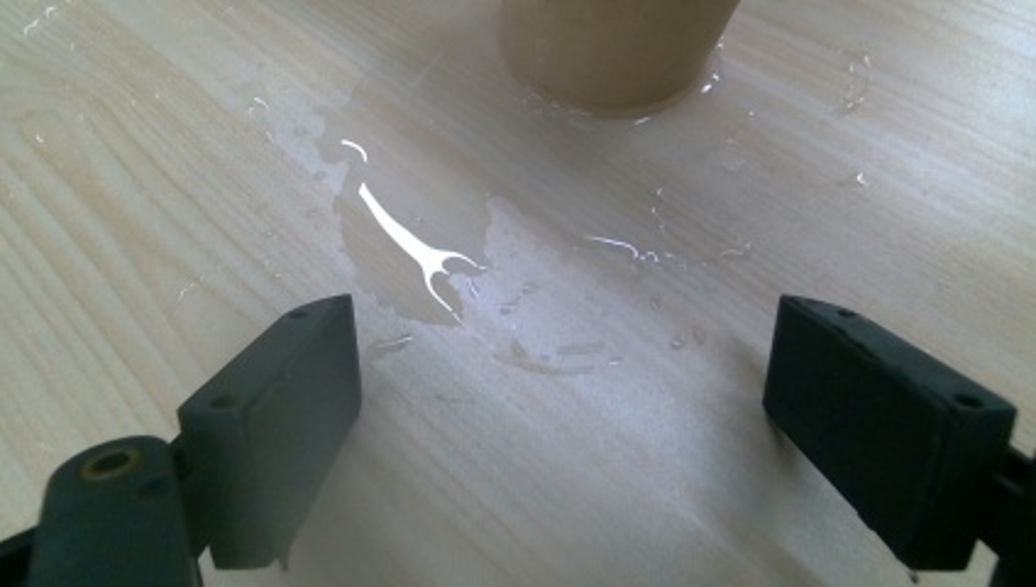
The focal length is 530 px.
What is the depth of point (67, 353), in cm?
10.8
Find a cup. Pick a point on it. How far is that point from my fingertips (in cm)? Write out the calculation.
Where the fingertips would meet: pixel (559, 324), depth ≈ 11.2 cm
Cup: pixel (609, 55), depth ≈ 11.5 cm
Forward = object depth - fingertip depth = 11.5 - 11.2 = 0.3 cm
Right of the fingertips ≈ 1.1 cm
Down from the fingertips ≈ -5.8 cm
Straight-line distance = √(forward² + right² + down²) = √(0.3² + 1.1² + (-5.8)²) = 5.9 cm
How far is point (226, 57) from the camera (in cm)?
14.4
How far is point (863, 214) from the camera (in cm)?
12.1
